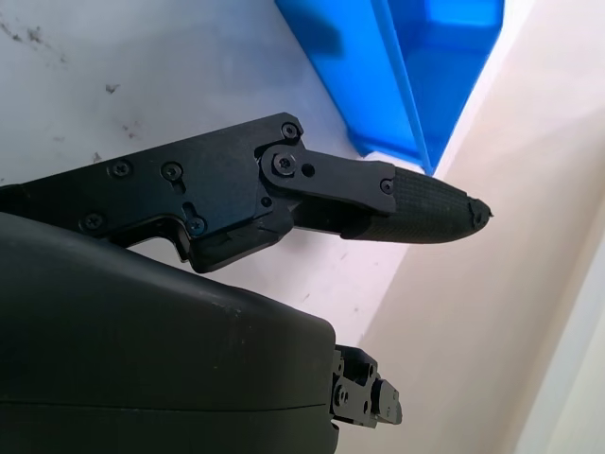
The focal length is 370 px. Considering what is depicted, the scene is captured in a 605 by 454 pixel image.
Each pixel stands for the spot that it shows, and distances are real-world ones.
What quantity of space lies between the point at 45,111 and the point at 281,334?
11.7cm

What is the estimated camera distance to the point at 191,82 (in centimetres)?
17.0

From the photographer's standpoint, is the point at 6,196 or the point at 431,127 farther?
the point at 431,127

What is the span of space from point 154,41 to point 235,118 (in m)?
0.06

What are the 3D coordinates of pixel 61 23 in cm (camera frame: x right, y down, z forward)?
(-8.3, -6.9, 12.3)

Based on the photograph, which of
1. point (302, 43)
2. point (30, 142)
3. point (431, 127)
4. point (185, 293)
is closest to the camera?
point (185, 293)

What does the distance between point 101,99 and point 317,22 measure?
11.1 cm

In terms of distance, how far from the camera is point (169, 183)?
0.07 m

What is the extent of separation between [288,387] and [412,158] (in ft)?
0.74

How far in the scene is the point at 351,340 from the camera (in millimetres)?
496

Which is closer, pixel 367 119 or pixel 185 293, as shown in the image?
pixel 185 293

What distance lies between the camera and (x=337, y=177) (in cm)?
9.0

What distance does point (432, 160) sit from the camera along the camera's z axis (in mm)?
299

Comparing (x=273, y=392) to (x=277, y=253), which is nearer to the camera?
(x=273, y=392)

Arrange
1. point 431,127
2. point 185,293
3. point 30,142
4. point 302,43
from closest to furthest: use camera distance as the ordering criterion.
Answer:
point 185,293 < point 30,142 < point 302,43 < point 431,127

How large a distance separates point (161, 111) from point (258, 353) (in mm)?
131

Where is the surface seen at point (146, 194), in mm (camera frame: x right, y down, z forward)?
(-32, -7, 73)

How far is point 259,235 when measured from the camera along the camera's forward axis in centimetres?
8.2

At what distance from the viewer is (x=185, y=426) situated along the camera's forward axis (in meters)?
0.06

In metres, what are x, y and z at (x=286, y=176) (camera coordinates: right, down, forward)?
(-0.005, -0.012, 0.084)

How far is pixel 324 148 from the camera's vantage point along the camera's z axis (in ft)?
0.92

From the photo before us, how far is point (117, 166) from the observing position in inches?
2.81

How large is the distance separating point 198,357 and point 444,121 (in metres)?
0.30
